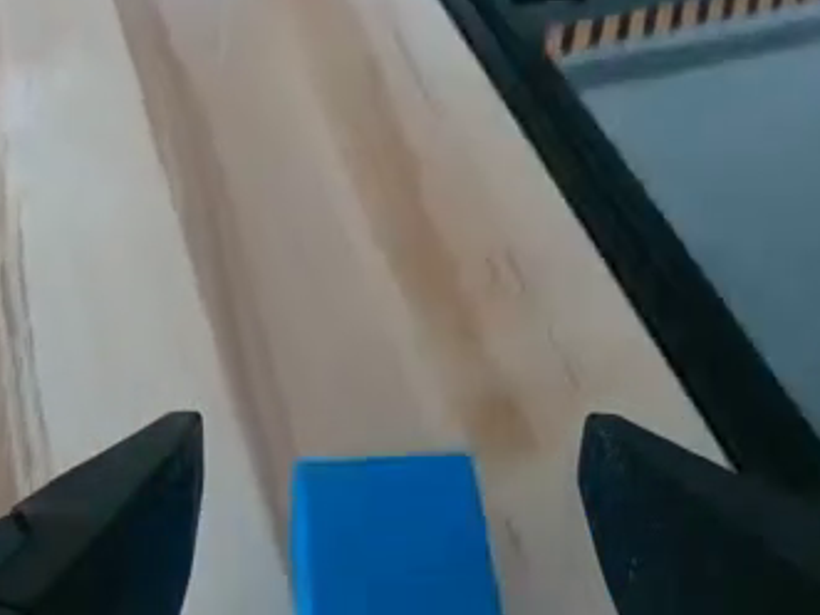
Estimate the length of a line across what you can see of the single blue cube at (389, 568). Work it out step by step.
Physical size ≈ 3.0 cm
Edges: (294, 575), (492, 561)
Size in pixels = √((492 - 294)² + (575 - 561)²) = 198 px
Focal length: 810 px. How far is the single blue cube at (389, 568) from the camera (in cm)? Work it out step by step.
Depth = focal length · physical size / size in pixels = 810 · 3.0 / 198 = 12.3 cm
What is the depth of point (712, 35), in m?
1.63
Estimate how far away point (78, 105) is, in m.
0.21
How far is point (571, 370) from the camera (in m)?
0.17
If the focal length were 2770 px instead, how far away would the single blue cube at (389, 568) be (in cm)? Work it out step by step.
Depth = focal length · physical size / size in pixels = 2770 · 3.0 / 198 = 42.0 cm
